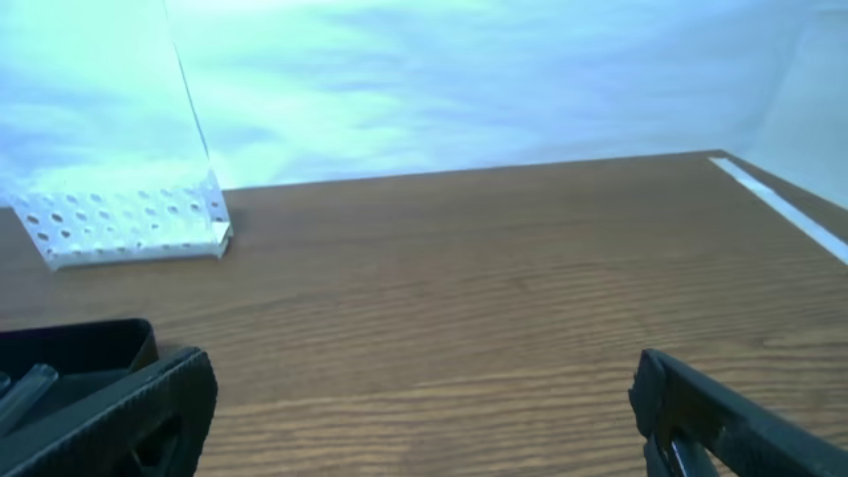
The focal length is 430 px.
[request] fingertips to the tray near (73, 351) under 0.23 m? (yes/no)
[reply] No
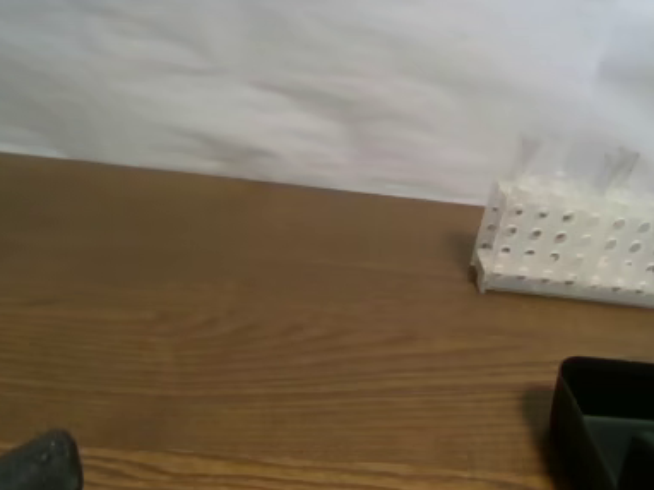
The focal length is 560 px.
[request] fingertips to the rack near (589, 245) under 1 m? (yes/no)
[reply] Yes
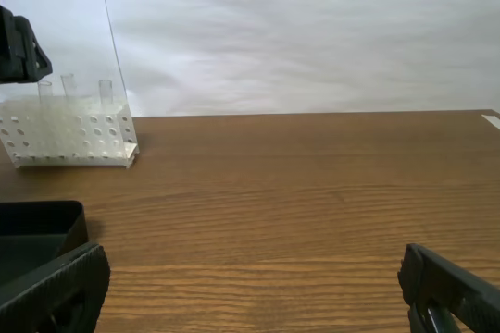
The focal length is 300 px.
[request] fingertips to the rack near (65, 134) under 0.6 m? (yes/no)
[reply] Yes
